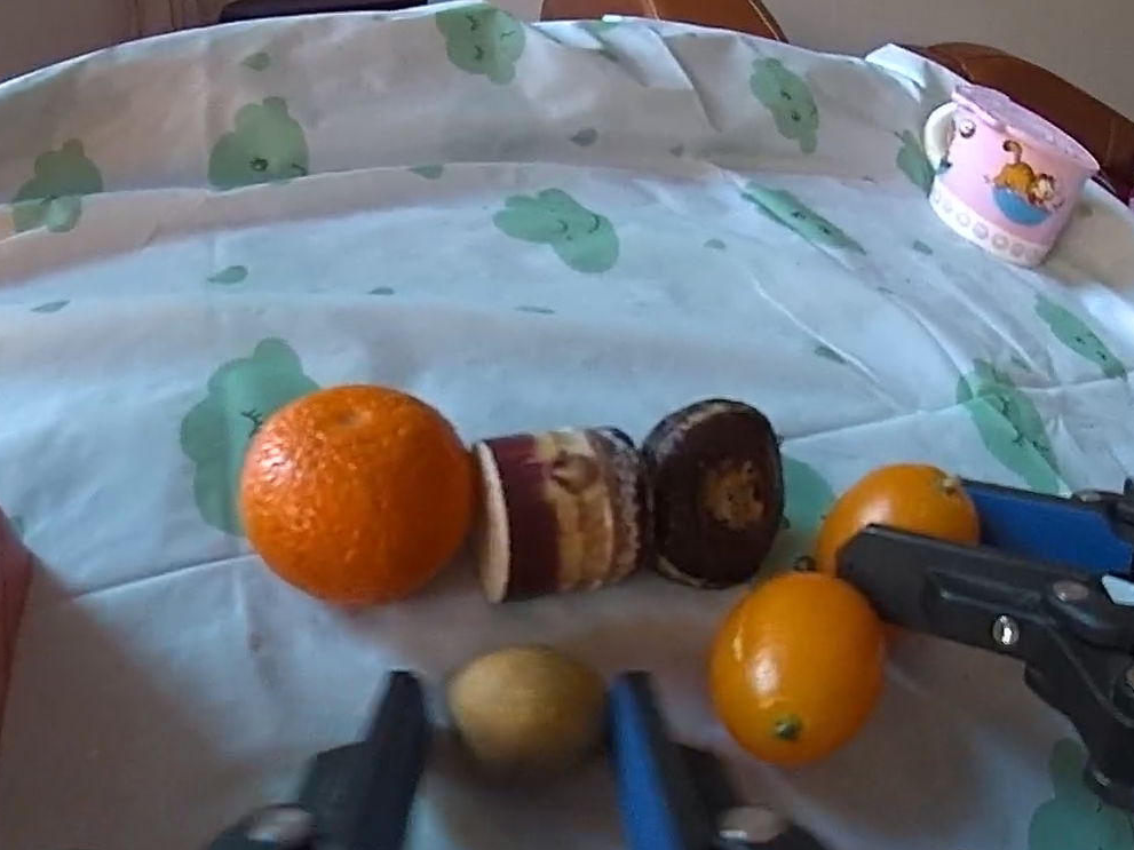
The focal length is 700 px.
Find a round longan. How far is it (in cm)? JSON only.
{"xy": [526, 713], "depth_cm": 10.7}
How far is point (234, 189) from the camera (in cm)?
24.4
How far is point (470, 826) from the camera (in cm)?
11.4
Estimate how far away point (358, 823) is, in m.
0.079
